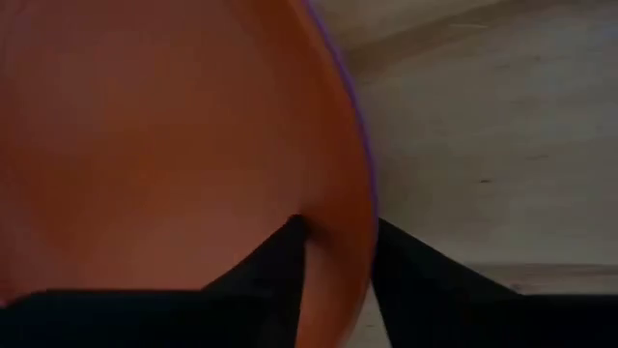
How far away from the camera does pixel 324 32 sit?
80mm

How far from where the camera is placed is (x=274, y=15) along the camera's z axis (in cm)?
8.4

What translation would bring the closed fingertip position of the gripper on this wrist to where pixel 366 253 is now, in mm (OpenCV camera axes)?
(5, 3, -21)

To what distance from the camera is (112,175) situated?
0.120 metres

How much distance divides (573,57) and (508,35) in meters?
0.015

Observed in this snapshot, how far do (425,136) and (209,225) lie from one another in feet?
0.263

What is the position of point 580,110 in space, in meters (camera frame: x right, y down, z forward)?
(0.063, -0.016, 0.073)

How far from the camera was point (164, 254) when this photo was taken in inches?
4.92

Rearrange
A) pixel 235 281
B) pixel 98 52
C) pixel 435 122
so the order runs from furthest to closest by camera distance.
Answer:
pixel 98 52 → pixel 435 122 → pixel 235 281

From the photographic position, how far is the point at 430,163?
0.088m

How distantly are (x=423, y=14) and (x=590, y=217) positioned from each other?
6.8 cm

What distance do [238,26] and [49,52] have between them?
2.96 inches

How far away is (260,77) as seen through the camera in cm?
9.1

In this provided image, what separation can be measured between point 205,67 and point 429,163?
0.239ft

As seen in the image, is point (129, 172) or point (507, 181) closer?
point (507, 181)

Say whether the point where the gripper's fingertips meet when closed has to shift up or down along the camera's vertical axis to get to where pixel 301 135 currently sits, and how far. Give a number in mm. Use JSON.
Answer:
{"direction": "up", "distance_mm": 31}

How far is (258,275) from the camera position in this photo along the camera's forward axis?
6.3 cm

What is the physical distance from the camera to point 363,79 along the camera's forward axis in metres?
0.082

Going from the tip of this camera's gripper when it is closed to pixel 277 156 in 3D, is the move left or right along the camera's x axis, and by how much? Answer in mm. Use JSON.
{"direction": "left", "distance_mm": 21}

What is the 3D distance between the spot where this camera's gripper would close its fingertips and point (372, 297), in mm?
26

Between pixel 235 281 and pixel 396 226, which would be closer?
pixel 235 281

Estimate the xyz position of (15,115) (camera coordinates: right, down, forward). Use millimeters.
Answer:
(-117, -25, 122)

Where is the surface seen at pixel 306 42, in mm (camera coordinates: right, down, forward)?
(-1, -35, 81)

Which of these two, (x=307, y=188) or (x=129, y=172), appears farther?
(x=129, y=172)

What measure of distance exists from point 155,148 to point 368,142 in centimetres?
7.5

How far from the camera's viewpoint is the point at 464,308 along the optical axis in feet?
0.167

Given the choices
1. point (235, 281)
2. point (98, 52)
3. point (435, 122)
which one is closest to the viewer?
point (235, 281)
